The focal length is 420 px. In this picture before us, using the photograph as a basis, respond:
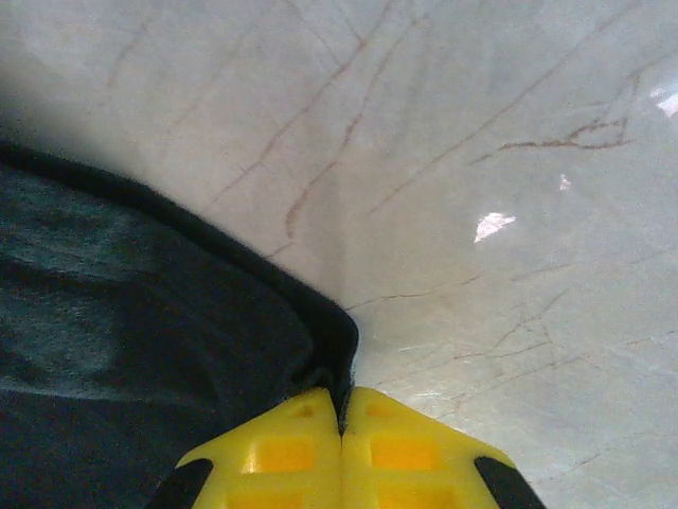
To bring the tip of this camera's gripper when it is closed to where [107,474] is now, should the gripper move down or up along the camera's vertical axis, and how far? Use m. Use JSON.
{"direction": "down", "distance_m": 0.042}

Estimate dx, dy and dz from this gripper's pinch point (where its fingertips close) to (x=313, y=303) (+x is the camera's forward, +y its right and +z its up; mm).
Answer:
(0, -6, 24)

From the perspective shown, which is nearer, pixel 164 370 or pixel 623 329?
pixel 623 329

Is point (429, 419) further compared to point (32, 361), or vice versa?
point (32, 361)

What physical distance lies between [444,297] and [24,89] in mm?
89

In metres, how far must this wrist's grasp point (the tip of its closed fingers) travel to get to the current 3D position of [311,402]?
0.014

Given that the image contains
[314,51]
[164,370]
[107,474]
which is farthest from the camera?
[107,474]

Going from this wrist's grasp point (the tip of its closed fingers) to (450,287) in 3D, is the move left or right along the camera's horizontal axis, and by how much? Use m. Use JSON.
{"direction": "right", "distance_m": 0.022}

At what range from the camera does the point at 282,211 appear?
8.1 centimetres

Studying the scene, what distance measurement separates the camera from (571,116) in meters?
0.061

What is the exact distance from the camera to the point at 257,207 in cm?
8.1

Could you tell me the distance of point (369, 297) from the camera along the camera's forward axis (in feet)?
0.295

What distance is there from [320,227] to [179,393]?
0.066 meters

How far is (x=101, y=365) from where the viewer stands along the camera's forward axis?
107mm

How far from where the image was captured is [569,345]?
0.087 metres

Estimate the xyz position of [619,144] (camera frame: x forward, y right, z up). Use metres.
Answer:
(0.062, 0.043, 0.017)

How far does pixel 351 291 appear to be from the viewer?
0.090 metres

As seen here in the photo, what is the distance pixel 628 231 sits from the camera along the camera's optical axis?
2.76 inches

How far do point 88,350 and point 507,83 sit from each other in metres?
0.110

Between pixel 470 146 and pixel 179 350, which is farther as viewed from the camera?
pixel 179 350

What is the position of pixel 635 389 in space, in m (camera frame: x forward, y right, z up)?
(0.091, 0.067, -0.030)

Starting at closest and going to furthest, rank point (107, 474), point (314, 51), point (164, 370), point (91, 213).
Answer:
point (314, 51) < point (91, 213) < point (164, 370) < point (107, 474)

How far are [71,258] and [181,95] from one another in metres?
0.048

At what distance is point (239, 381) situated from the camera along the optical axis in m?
0.108

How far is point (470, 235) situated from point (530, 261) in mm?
12

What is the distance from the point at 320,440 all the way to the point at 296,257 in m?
0.036

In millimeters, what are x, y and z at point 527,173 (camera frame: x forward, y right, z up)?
(68, 31, 13)
